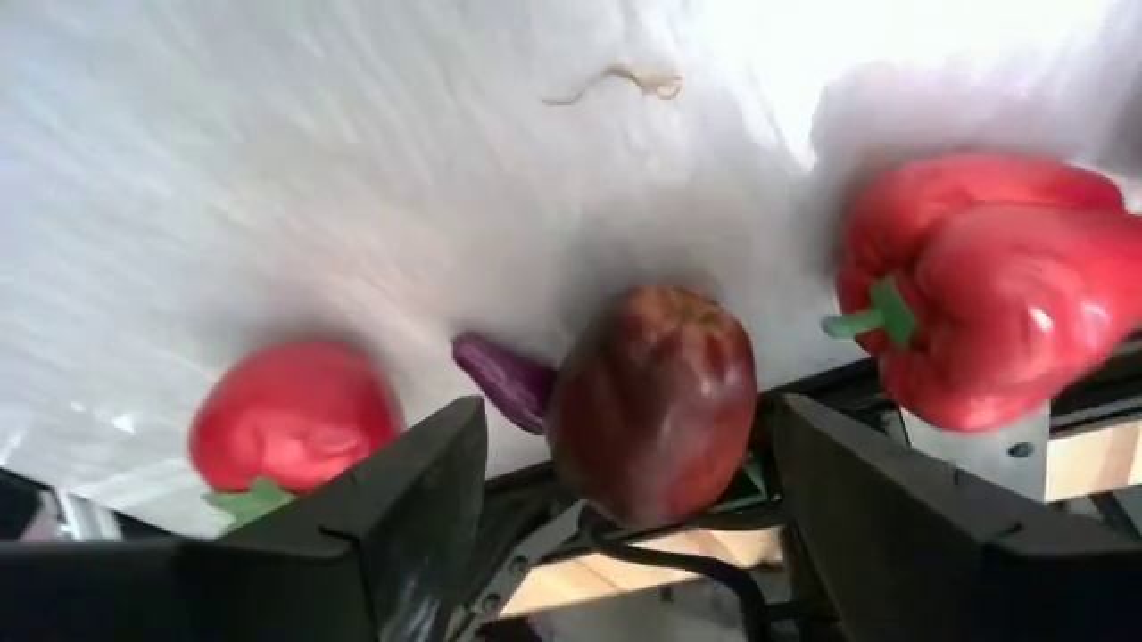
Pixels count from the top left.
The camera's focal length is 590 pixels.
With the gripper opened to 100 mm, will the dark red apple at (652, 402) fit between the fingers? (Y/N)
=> Y.
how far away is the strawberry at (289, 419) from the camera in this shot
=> 181 mm.
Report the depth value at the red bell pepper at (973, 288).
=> 136 mm.
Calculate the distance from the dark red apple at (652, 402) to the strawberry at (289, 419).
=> 112 mm.
